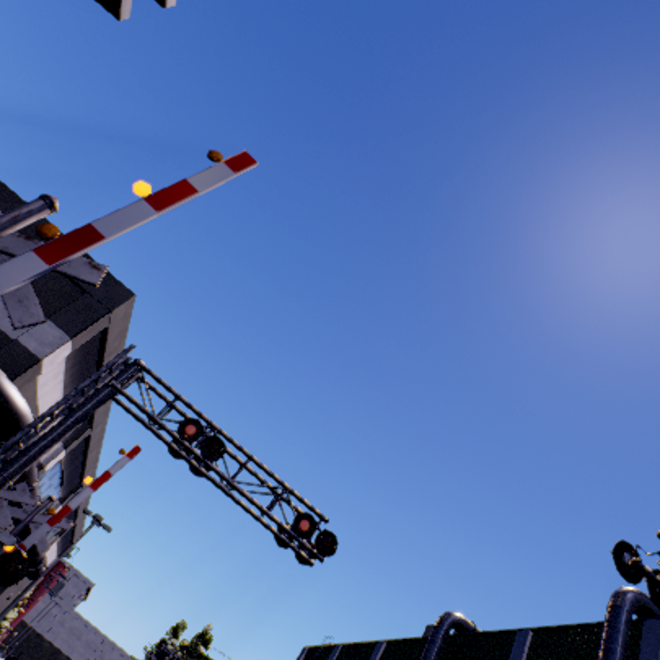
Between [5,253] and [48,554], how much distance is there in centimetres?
4953

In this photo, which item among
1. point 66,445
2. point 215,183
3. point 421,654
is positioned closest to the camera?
point 215,183

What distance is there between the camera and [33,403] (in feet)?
62.0

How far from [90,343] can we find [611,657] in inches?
890

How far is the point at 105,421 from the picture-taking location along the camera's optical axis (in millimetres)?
27599

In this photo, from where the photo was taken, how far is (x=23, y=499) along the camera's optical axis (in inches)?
554

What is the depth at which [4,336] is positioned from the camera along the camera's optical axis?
1634cm

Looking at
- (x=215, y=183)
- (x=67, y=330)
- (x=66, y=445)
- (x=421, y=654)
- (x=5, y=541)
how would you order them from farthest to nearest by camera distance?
(x=421, y=654), (x=66, y=445), (x=67, y=330), (x=5, y=541), (x=215, y=183)

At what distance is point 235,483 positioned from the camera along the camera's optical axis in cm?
1518

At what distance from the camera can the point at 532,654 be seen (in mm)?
25446

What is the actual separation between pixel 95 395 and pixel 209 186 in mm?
10618

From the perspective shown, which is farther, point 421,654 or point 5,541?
point 421,654

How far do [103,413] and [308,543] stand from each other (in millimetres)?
14229

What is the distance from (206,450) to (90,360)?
26.0 feet

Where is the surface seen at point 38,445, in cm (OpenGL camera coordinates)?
(-720, -285, -1407)

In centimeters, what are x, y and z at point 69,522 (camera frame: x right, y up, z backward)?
(-696, -518, -1525)

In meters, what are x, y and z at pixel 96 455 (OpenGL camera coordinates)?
(-13.18, -7.13, -32.00)

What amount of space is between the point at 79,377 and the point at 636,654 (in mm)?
24383

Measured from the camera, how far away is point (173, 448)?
15771mm

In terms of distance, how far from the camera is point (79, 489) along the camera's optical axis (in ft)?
116

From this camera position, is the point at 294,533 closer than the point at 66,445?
Yes

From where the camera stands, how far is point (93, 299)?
1767cm
